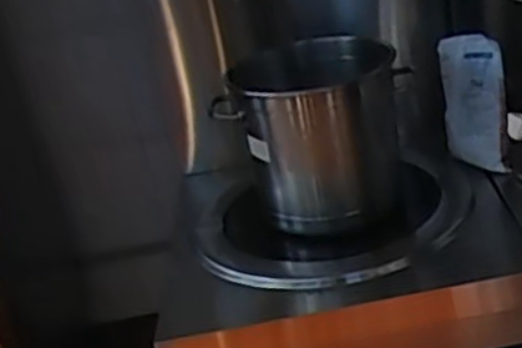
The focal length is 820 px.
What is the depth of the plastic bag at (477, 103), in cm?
161.0
